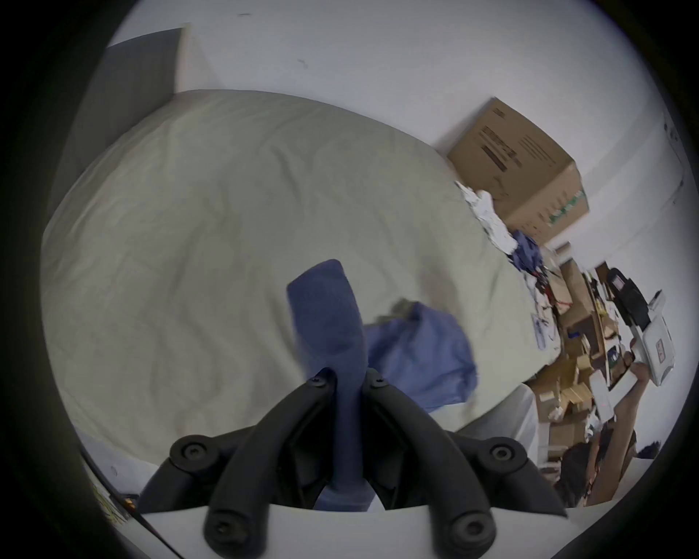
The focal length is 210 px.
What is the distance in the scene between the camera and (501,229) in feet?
2.153

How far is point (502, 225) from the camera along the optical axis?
67.0cm

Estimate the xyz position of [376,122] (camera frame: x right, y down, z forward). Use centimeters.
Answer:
(12.4, -74.7, 78.5)

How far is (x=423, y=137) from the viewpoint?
0.912m

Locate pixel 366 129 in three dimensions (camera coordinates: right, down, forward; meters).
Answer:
(0.065, -0.594, 0.674)

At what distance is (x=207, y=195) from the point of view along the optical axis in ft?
0.935

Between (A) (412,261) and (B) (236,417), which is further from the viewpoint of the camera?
(A) (412,261)

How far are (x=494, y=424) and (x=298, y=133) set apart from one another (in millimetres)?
890

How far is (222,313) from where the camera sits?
22.5 cm

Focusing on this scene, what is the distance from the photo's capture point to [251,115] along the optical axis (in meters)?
0.457

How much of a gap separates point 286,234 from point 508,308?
0.633 metres

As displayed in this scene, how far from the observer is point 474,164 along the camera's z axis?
0.816 metres

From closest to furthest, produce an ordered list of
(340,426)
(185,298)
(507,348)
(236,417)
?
1. (340,426)
2. (236,417)
3. (185,298)
4. (507,348)

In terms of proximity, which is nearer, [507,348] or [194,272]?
[194,272]

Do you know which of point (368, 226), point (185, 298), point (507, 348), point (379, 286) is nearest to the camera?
point (185, 298)

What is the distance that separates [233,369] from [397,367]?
0.691 feet

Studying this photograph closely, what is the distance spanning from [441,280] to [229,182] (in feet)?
1.537

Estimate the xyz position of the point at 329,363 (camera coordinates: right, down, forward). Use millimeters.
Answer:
(-11, 45, 107)

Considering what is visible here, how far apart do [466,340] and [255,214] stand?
0.438m

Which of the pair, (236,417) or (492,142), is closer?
(236,417)

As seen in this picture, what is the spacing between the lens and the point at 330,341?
0.116 metres

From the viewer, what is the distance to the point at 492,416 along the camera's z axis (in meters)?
0.313

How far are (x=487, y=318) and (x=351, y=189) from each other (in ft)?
1.467
